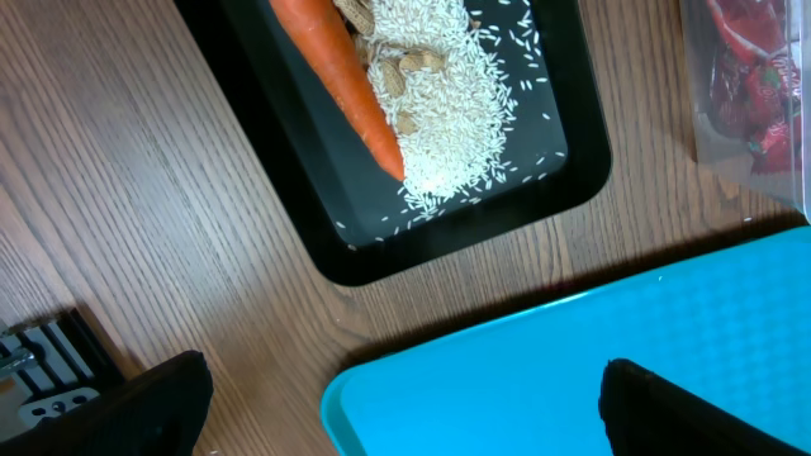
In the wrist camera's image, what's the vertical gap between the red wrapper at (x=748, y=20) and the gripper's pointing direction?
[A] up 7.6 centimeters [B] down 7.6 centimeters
[A] up 7.6 centimeters
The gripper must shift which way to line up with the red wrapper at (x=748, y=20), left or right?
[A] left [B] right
[B] right
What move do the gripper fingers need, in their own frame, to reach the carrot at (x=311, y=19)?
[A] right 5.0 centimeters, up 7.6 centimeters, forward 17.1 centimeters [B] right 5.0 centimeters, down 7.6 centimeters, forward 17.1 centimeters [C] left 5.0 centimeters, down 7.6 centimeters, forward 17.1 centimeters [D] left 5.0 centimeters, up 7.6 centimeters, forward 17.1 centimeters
[D] left 5.0 centimeters, up 7.6 centimeters, forward 17.1 centimeters
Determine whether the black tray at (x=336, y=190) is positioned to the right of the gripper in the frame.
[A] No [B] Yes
[A] No
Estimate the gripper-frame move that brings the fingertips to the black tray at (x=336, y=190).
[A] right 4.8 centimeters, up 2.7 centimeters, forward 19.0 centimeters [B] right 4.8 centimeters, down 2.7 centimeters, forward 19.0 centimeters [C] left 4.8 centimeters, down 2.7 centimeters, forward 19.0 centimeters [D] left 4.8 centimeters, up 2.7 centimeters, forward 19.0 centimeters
[C] left 4.8 centimeters, down 2.7 centimeters, forward 19.0 centimeters
